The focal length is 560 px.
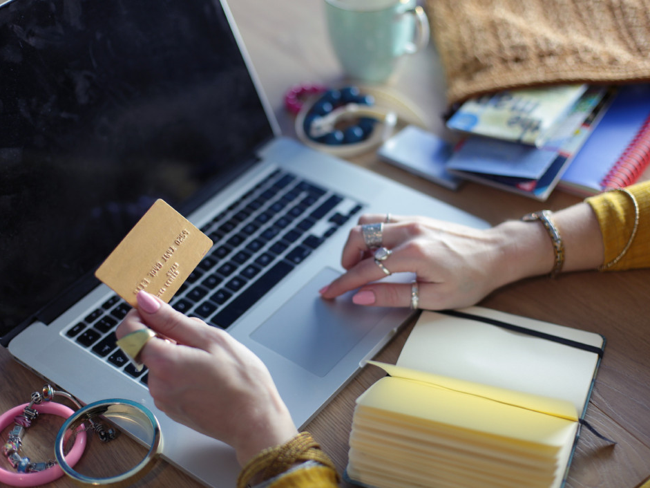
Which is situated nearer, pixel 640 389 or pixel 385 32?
pixel 640 389

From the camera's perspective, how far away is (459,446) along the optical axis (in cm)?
55

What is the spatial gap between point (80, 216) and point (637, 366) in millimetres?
756

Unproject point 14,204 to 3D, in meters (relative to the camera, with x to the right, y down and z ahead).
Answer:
(-0.40, -0.05, 0.73)

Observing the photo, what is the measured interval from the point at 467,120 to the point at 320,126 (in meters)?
0.27

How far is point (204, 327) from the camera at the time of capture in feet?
2.04

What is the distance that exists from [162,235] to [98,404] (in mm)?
216

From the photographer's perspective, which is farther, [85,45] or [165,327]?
[85,45]

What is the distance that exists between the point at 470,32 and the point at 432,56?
12cm

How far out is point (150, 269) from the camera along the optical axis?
60 centimetres

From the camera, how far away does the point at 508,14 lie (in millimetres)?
1134

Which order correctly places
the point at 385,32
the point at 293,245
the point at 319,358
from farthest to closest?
the point at 385,32 > the point at 293,245 > the point at 319,358

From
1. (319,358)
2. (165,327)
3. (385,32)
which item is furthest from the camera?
(385,32)

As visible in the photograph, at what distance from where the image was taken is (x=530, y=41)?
1.04 metres

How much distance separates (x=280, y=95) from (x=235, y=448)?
786 millimetres

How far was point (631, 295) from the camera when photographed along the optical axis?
0.77 m

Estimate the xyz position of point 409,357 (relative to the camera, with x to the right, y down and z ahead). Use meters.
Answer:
(0.11, 0.14, 0.70)

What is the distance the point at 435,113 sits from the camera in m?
1.11

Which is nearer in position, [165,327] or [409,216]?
[165,327]

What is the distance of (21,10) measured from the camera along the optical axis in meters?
0.70

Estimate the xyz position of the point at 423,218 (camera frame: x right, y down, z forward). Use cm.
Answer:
(14, -4, 81)

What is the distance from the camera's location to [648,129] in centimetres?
95

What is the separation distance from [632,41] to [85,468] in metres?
1.11
